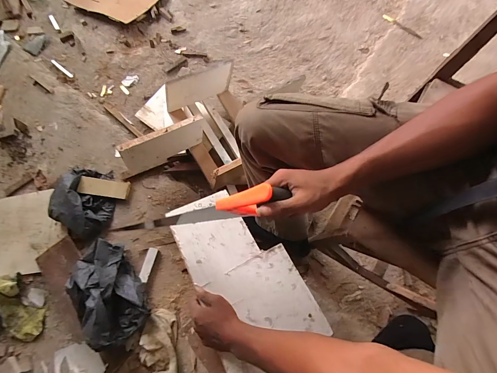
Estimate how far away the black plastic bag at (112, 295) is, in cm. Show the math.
Edges: (93, 243), (130, 340)
Actual size ≈ 29.5 cm
Size in the image = √((130 − 93)² + (340 − 243)²) = 104 px
Focal length ≈ 270 px
Distance = focal length × actual size / size in the image = 270 × 29.5 / 104 = 76.6 cm
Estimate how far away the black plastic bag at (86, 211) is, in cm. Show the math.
Edges: (82, 169), (83, 244)
Actual size ≈ 24.5 cm
Size in the image = √((83 − 82)² + (244 − 169)²) = 75 px
Distance = focal length × actual size / size in the image = 270 × 24.5 / 75 = 88.2 cm
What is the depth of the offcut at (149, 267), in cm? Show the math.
Edges: (154, 247), (142, 282)
Actual size ≈ 11.5 cm
Size in the image = √((154 − 142)² + (282 − 247)²) = 37 px
Distance = focal length × actual size / size in the image = 270 × 11.5 / 37 = 83.9 cm
